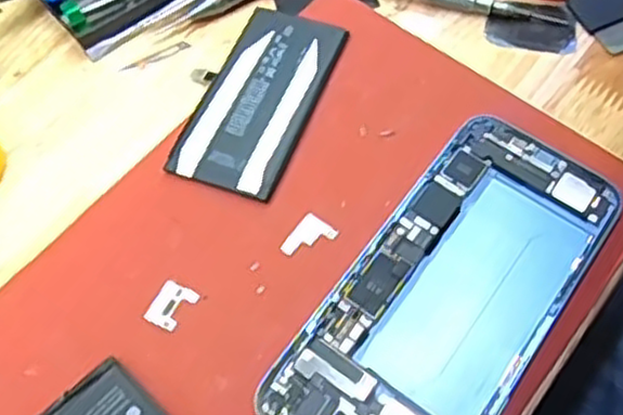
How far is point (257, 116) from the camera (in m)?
0.35
